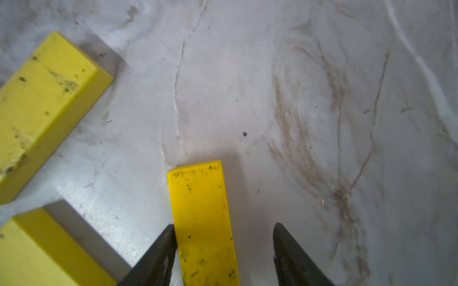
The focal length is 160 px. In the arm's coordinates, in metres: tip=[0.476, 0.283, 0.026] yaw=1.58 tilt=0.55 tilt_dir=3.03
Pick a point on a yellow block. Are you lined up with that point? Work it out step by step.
Yellow block: at (201, 210)
Spot straight below the gripper: (226, 233)
Error right in the image ≈ -0.014 m
Error up in the image ≈ 0.016 m
Image right, in the arm's axes = (cos(yaw), sin(yaw)) = (cos(1.58), sin(1.58)) = (-0.009, 1.000)
Image up, in the arm's axes = (-sin(yaw), cos(yaw)) = (-1.000, -0.009)
Move = error right × image right + error up × image up = -0.014 × (-0.009, 1.000) + 0.016 × (-1.000, -0.009) = (-0.016, -0.014) m
New position = tip + move = (0.476, 0.283) + (-0.016, -0.014) = (0.460, 0.269) m
Length of the move = √((-0.016)² + (-0.014)²) = 0.021 m
Lined up (within 0.02 m)? 0.021 ≥ 0.02, so no
